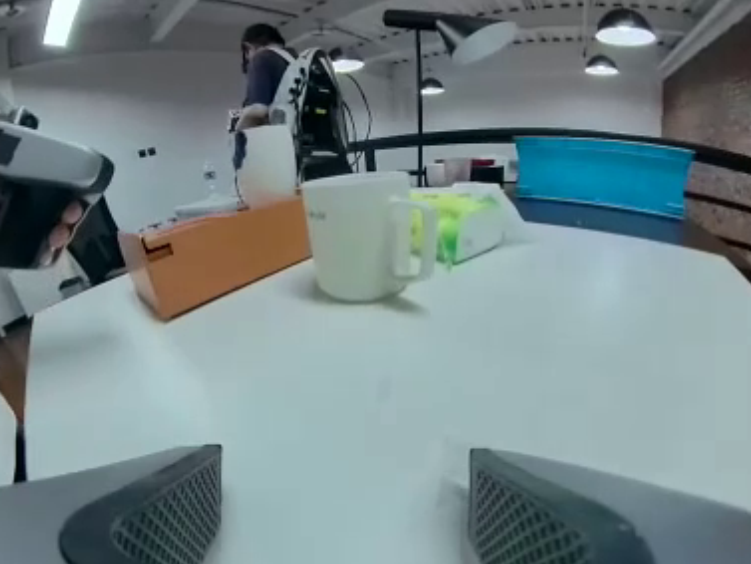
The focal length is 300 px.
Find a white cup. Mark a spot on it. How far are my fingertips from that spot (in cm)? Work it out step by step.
Where the fingertips would meet: pixel (315, 448), depth ~ 10.7 cm
White cup: pixel (357, 216), depth ~ 21.4 cm
Ahead = object depth - fingertip depth = 21.4 - 10.7 = 10.7 cm
Right of the fingertips ~ 2.4 cm
Down from the fingertips ~ -11.9 cm
Straight-line distance = sqrt(ahead**2 + right**2 + down**2) = sqrt(10.7**2 + 2.4**2 + (-11.9)**2) = 16.2 cm
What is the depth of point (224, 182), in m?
3.775
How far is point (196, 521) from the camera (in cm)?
7.7
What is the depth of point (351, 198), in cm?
20.8
